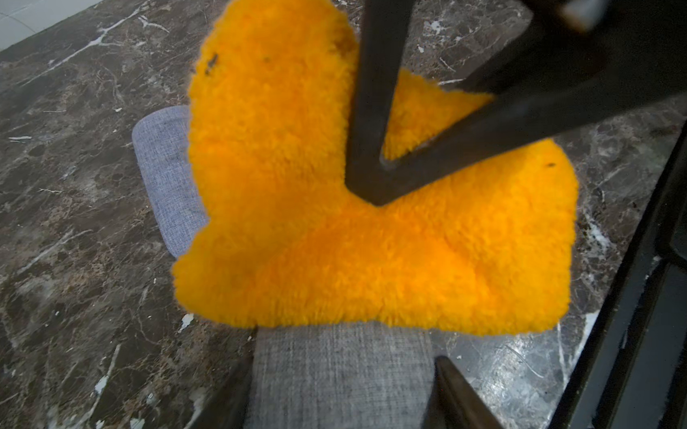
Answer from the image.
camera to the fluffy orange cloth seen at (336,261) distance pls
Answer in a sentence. The camera is 8.2cm from the fluffy orange cloth seen at (336,261).
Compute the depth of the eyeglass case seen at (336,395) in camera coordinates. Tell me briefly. About 7.5cm.
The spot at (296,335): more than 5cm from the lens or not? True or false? True
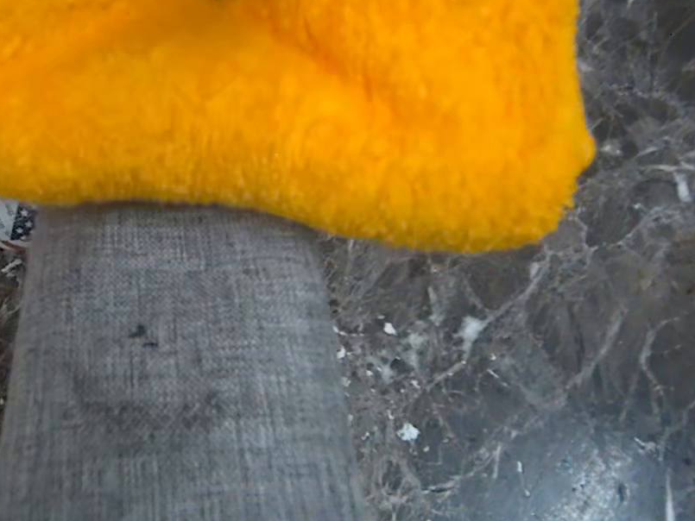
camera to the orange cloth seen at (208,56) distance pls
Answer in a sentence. The camera is 9.7cm from the orange cloth seen at (208,56).
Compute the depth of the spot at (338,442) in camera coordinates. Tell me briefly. About 9.7cm.
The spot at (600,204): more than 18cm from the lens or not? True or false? True
